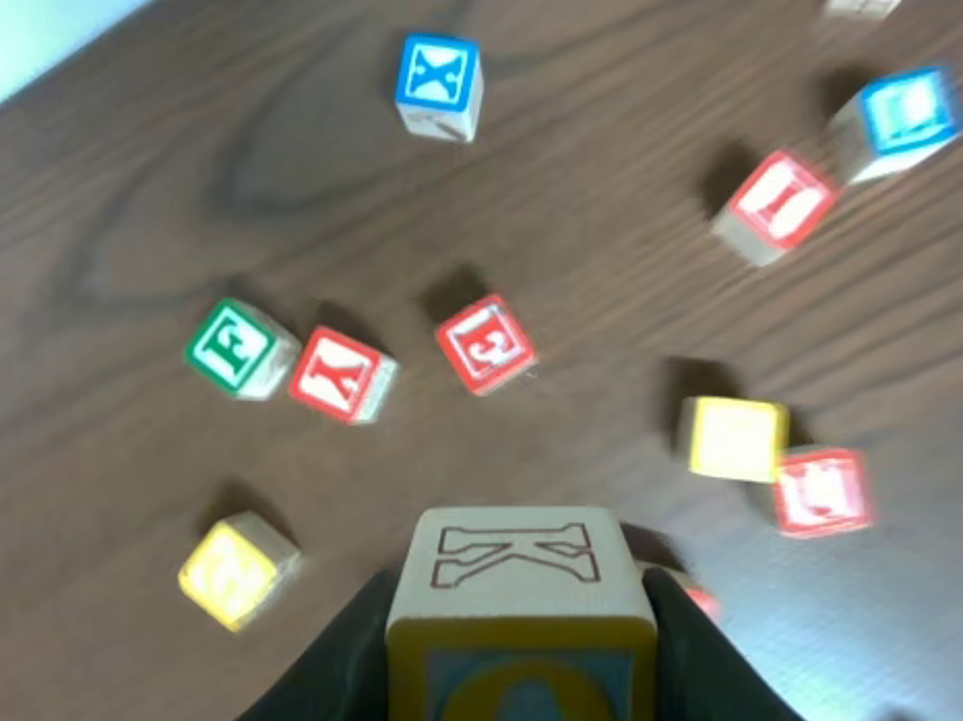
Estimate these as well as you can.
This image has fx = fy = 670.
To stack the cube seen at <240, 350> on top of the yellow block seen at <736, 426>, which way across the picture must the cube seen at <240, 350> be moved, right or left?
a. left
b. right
b
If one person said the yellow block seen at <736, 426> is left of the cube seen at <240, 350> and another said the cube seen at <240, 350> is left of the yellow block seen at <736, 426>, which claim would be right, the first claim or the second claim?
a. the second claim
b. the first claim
a
